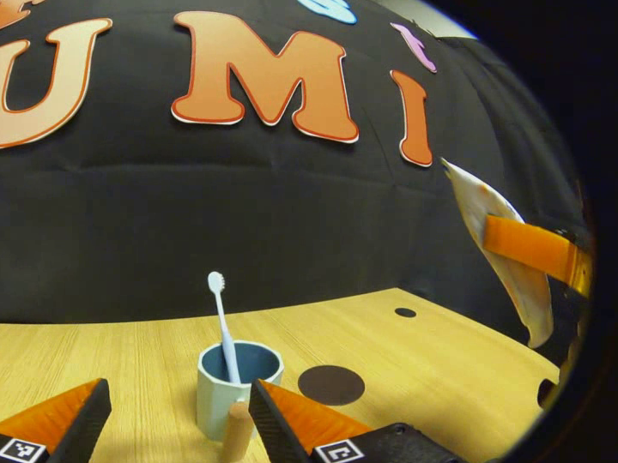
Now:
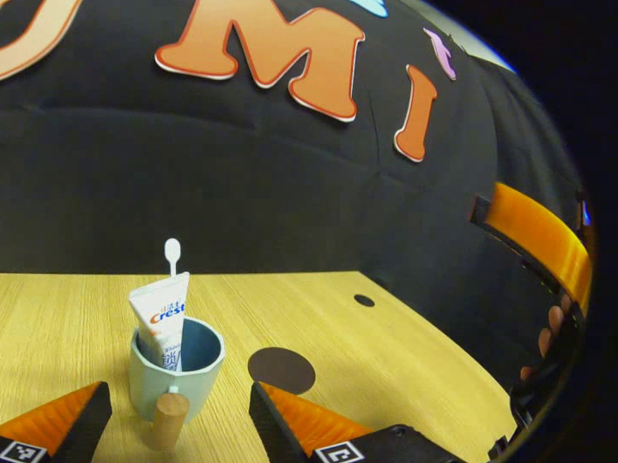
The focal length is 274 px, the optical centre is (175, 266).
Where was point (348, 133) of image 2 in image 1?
[356, 153]
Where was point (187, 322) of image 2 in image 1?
[238, 345]
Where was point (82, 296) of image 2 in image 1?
[136, 338]
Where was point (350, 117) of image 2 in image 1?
[354, 137]
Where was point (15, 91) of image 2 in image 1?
[51, 151]
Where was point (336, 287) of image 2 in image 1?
[376, 305]
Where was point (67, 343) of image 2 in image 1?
[126, 379]
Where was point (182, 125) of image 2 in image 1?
[207, 173]
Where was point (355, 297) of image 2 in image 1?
[396, 310]
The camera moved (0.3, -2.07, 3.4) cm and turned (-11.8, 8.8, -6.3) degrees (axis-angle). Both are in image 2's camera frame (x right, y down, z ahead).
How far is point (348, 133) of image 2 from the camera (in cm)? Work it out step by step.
Match in image 1: (356, 153)
Lens distortion: too large to triangulate
Depth by eye ≈ 40.8 cm
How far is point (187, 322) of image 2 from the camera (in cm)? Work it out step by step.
Match in image 1: (238, 345)
Lens distortion: too large to triangulate
Depth by eye ≈ 26.1 cm
